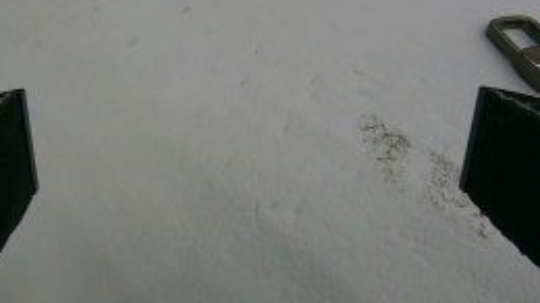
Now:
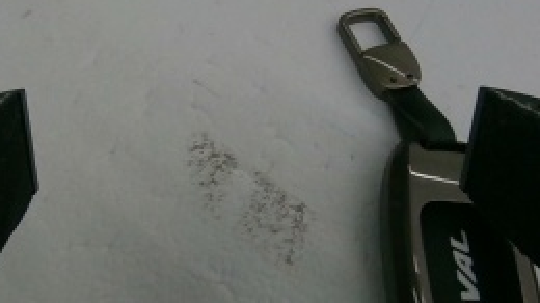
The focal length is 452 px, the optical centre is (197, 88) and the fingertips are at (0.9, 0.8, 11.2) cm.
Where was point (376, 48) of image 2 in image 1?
[533, 49]
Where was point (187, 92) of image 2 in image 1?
[350, 80]
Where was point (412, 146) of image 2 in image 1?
out of view
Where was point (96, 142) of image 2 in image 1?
[269, 118]
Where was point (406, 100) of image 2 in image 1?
out of view
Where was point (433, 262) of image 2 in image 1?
out of view
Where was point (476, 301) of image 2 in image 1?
out of view
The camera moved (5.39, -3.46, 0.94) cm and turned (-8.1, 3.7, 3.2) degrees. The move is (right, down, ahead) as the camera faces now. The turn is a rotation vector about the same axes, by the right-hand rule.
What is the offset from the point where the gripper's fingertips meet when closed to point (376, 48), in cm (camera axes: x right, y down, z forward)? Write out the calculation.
Same point in image 1: (533, 49)
Lens distortion: small
Corrected for the turn = (533, 49) rotated by (8.1, -3.7, -3.2) degrees = (493, -31)
Parallax in x = 493 - 376 = 117 px
Pixels from centre = 493 - 197 = 296 px
Depth = (focal length × move right - pixels from centre × move ahead) / parallax = (452 × 5.39 - 296 × 0.94) / 117 = (2436.28 - 278.24) / 117 = 2158.04 / 117 = 18.4 cm
Right of the camera = (x - centre x) × depth / focal length = (376 - 197) × 18.4 / 452 = 7.3 cm
Down from the camera = (y - centre y) × depth / focal length = (48 - 88) × 18.4 / 452 = -1.6 cm
Offset = (right, down, depth) - fingertips = (7.3, -1.6, 18.4) - (0.9, 0.8, 11.2) = (6.4, -2.4, 7.2) cm
Between the fingers? no
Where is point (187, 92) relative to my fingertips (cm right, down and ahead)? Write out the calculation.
Same point in image 1: (350, 80)
Lens distortion: small
Corrected for the turn = (350, 80) rotated by (8.1, -3.7, -3.2) degrees = (317, 9)
Parallax in x = 317 - 187 = 130 px
Pixels from centre = 317 - 197 = 120 px
Depth = (focal length × move right - pixels from centre × move ahead) / parallax = (452 × 5.39 - 120 × 0.94) / 130 = (2436.28 - 112.8) / 130 = 2323.48 / 130 = 17.9 cm
Right of the camera = (x - centre x) × depth / focal length = (187 - 197) × 17.9 / 452 = -0.4 cm
Down from the camera = (y - centre y) × depth / focal length = (92 - 88) × 17.9 / 452 = 0.2 cm
Offset = (right, down, depth) - fingertips = (-0.4, 0.2, 17.9) - (0.9, 0.8, 11.2) = (-1.3, -0.6, 6.7) cm
Between the fingers? no
